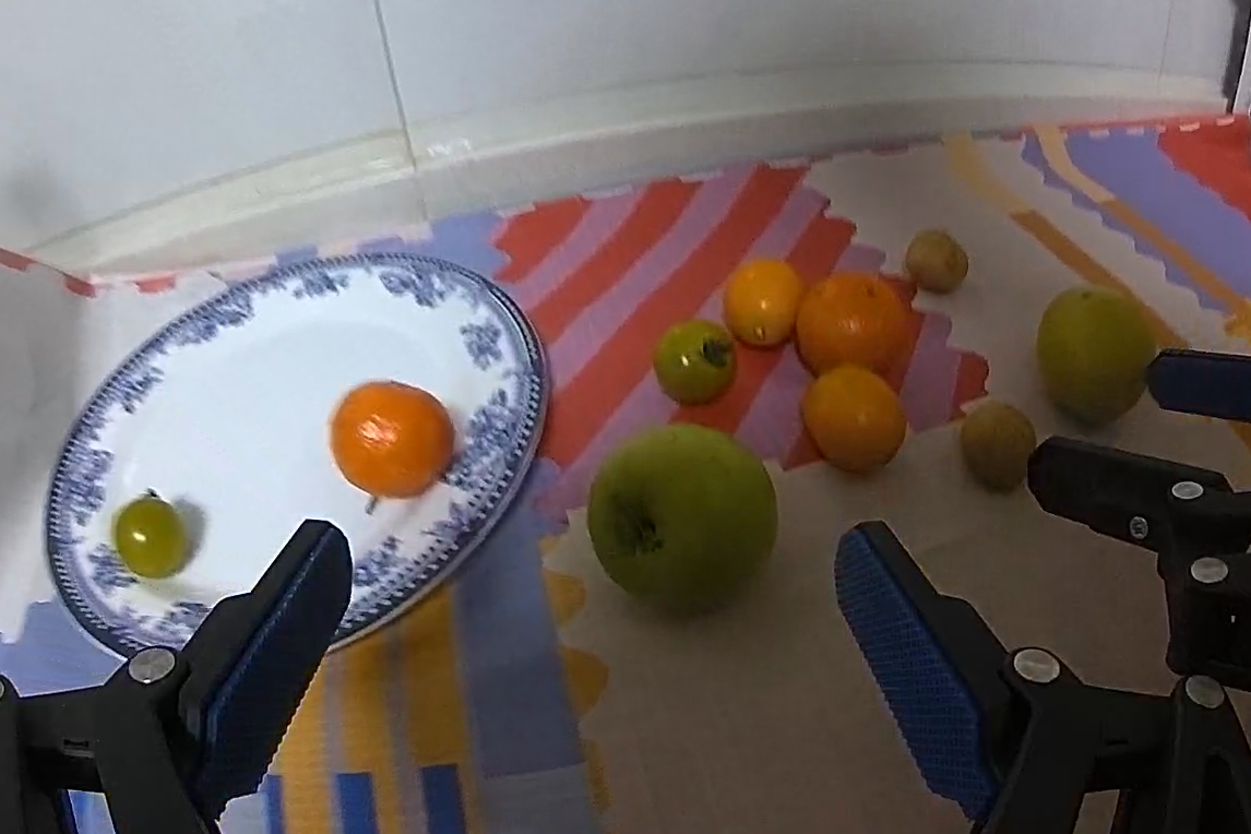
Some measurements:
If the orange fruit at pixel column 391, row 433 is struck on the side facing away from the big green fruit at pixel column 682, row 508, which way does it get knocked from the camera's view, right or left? right
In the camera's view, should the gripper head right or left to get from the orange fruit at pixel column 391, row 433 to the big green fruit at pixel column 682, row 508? right
